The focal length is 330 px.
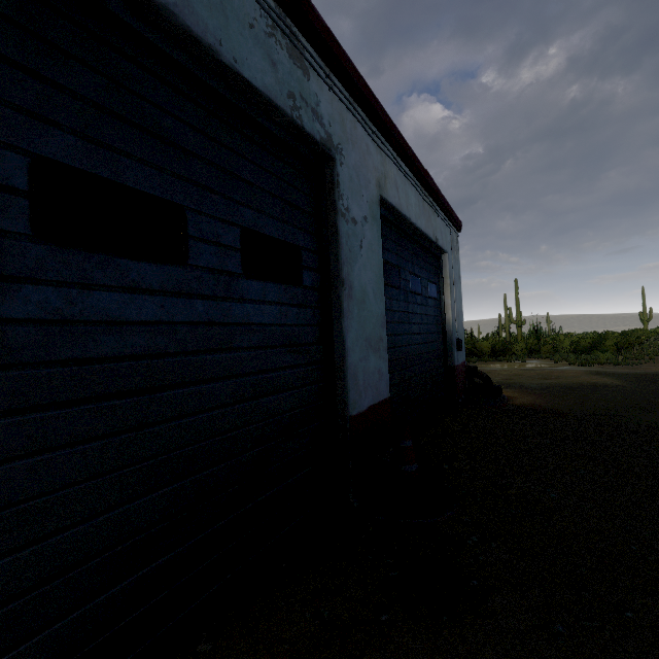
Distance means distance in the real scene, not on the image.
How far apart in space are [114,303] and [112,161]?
669 mm

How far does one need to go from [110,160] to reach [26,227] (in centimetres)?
50

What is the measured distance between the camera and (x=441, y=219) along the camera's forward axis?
21.7 feet

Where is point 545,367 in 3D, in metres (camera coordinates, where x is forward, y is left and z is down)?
(18.17, -11.90, 2.07)

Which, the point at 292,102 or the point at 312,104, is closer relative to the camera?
the point at 292,102

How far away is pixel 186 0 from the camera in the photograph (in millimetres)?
1741

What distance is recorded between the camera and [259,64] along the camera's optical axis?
2.21m

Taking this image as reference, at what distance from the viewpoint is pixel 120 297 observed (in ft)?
5.05

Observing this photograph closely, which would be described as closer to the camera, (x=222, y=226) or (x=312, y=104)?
(x=222, y=226)

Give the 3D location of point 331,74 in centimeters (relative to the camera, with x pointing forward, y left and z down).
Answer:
(304, -1, -235)

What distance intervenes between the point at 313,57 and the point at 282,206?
1343mm

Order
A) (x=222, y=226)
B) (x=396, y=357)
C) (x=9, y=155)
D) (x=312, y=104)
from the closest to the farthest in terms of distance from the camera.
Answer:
(x=9, y=155) → (x=222, y=226) → (x=312, y=104) → (x=396, y=357)

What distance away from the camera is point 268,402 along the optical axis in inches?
92.1

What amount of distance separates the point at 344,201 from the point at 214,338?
75.0 inches

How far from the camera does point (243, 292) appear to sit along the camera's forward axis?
220cm

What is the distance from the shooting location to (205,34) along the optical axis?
183 centimetres

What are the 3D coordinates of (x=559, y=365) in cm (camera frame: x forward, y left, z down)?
(1912, -1336, 206)

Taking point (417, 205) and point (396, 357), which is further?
point (417, 205)

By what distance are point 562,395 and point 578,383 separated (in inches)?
115

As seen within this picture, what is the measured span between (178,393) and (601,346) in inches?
1098

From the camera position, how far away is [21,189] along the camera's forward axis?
4.12ft

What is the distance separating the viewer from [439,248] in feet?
21.4

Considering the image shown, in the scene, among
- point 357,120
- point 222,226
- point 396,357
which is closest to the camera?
point 222,226
